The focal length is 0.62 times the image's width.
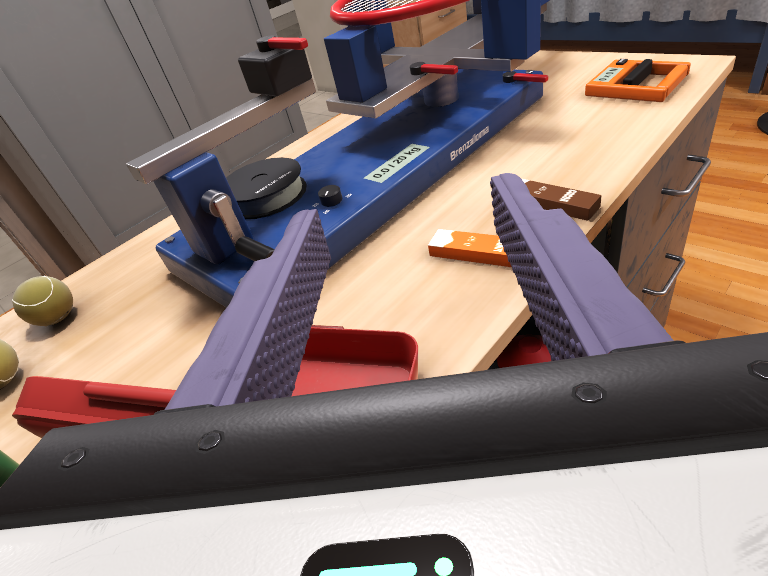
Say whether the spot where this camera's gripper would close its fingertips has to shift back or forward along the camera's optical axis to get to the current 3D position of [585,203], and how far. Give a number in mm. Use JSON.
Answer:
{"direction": "forward", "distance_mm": 384}

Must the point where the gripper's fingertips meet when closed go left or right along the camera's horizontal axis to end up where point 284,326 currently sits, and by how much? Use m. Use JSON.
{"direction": "left", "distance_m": 0.039}

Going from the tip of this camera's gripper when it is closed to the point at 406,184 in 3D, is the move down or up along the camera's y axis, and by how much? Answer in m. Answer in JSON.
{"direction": "up", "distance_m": 0.115}

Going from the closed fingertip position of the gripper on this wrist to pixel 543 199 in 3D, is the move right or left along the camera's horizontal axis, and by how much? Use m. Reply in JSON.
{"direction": "right", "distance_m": 0.193}

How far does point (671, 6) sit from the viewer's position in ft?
7.550

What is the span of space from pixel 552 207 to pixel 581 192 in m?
0.039

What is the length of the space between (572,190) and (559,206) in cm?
3.1

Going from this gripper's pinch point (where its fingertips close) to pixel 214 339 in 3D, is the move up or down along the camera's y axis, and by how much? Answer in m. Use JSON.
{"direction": "down", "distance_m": 0.043}

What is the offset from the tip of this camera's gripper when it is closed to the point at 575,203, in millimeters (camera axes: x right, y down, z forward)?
(225, -74, 388)

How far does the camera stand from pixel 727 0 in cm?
217.0

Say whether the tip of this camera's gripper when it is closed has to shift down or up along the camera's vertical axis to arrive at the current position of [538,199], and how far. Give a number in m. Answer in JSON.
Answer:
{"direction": "up", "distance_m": 0.084}

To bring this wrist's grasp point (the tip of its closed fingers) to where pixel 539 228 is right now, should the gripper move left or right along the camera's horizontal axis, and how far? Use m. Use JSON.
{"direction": "right", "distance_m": 0.036}

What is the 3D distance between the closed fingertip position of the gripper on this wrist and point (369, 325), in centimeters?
33.3

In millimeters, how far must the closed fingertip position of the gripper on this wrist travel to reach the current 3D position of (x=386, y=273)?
388

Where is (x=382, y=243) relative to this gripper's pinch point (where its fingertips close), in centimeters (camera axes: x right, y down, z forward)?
(-1.2, -3.0, 43.7)

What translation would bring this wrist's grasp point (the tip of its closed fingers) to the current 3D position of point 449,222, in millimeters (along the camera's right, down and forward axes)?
(78, -58, 443)

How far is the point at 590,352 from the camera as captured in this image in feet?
0.309

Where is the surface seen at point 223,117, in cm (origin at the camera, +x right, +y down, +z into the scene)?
(-18.7, -19.9, 56.5)

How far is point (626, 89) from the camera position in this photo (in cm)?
80.7

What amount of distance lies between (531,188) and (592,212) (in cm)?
8.5
